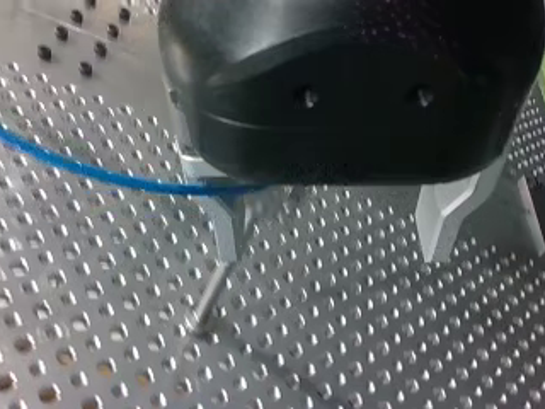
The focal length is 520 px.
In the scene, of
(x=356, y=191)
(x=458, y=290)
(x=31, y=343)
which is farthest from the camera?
(x=356, y=191)

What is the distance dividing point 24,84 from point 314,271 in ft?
0.781

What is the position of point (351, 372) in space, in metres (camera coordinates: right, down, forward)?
(0.048, 0.102, 0.312)

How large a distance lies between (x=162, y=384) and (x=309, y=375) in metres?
0.085

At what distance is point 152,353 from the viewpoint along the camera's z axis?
0.907 ft

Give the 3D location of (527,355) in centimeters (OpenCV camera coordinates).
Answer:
(18.7, 11.1, 37.3)

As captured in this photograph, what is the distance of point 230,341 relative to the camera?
29.7cm

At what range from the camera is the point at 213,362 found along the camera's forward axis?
0.285m

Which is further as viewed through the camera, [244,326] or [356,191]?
[356,191]

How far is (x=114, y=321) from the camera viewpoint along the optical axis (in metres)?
0.281

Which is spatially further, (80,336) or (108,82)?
(108,82)

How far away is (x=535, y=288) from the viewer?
0.427 m

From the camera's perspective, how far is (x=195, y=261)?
32.3 cm

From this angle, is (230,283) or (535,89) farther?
(535,89)

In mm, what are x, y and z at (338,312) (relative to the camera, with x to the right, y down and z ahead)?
(43, 71, 337)

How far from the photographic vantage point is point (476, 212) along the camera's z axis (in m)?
0.466

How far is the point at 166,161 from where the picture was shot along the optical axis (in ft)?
1.214

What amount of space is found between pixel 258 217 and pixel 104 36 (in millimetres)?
206

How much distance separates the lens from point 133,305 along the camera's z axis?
0.295 m

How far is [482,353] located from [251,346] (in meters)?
0.175

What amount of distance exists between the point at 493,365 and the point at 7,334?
303mm

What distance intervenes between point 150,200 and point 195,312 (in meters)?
0.090

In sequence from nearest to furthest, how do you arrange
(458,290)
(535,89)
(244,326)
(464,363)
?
(244,326)
(464,363)
(458,290)
(535,89)
